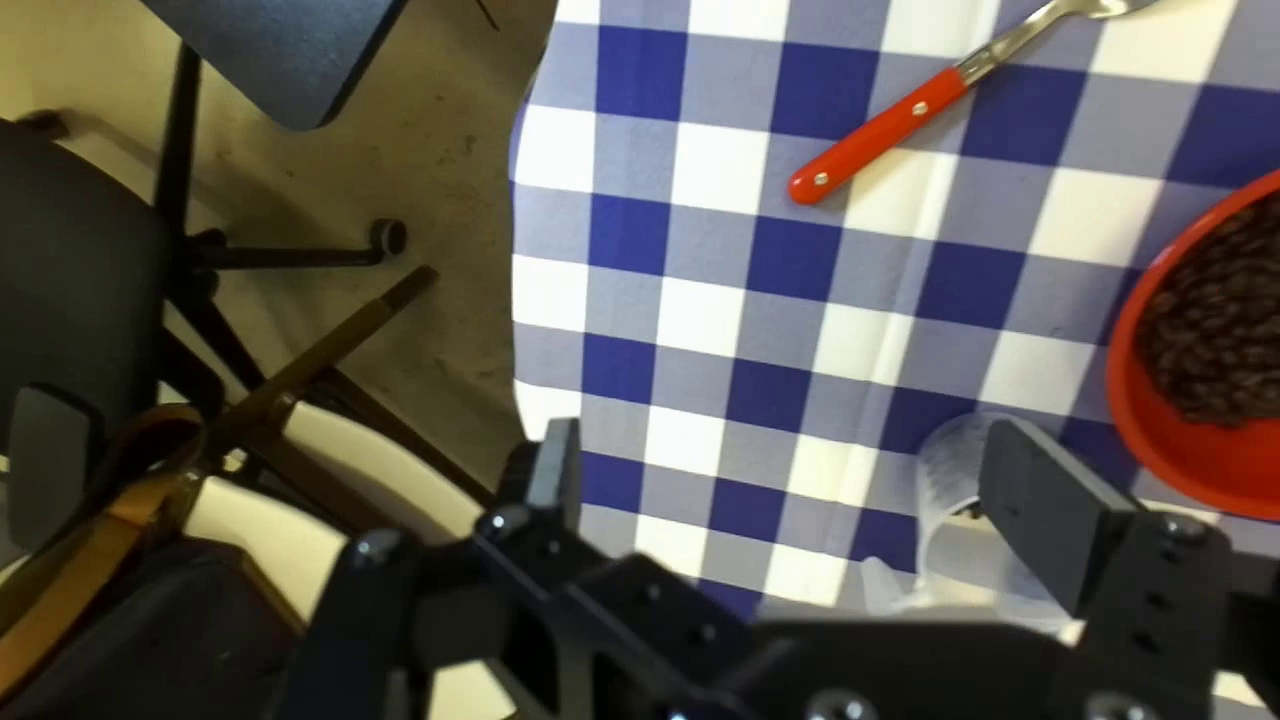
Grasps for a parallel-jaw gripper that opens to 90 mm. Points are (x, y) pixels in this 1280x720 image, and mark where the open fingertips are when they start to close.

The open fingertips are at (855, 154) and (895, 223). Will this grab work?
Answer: No

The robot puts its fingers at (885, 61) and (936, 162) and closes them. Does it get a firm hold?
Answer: Yes

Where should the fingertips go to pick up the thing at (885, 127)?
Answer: [[870, 88], [915, 159]]

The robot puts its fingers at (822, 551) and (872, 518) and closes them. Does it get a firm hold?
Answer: No

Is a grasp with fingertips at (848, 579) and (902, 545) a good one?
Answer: Yes

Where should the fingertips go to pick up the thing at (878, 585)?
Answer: [[853, 579], [902, 550]]

